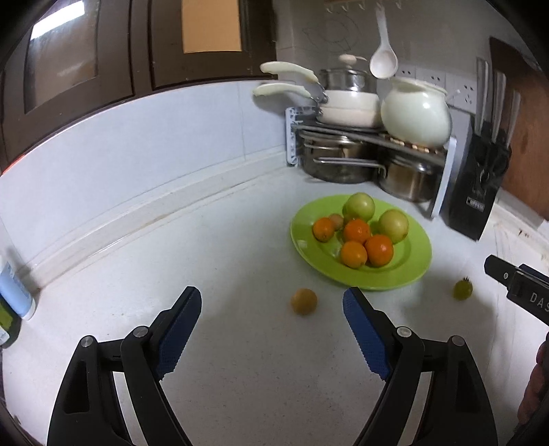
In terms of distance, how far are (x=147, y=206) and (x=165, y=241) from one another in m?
0.097

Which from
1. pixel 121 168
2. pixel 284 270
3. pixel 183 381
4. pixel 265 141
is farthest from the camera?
pixel 265 141

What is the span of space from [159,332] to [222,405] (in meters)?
0.133

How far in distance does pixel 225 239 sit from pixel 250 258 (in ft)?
0.206

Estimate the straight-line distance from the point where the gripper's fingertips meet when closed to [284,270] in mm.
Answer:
141

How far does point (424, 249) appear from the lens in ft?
0.827

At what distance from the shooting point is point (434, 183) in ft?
1.189

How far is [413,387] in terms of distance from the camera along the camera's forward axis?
0.130 feet

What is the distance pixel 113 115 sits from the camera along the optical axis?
0.250 metres

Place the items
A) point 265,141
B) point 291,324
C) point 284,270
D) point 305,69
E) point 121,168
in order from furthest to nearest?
point 265,141, point 305,69, point 121,168, point 284,270, point 291,324

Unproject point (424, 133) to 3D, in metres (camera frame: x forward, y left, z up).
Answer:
(0.274, -0.273, 0.176)

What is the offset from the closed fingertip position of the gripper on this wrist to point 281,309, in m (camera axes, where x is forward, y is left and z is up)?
(0.092, -0.011, -0.050)

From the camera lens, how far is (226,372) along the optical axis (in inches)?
6.46

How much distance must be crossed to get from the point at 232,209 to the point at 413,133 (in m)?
0.376

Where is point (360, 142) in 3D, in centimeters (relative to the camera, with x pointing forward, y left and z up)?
(39.5, -18.9, 19.3)

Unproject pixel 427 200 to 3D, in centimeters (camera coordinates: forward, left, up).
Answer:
(38.9, -36.2, 7.5)

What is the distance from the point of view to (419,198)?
0.386 m

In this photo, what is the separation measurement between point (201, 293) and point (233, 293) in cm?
4.2

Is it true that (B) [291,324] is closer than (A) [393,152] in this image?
Yes

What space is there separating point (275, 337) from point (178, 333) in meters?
0.140

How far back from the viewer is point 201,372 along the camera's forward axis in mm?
163

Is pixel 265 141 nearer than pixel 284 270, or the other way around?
pixel 284 270

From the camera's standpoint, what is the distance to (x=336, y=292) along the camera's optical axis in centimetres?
23.5

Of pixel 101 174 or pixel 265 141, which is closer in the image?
pixel 101 174

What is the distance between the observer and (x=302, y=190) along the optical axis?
454 millimetres

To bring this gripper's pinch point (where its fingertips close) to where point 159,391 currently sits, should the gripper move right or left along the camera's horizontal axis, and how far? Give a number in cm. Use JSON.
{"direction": "left", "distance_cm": 3.3}

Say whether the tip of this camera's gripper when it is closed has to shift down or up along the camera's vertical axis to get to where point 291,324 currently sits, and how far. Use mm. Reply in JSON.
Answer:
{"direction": "down", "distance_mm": 62}
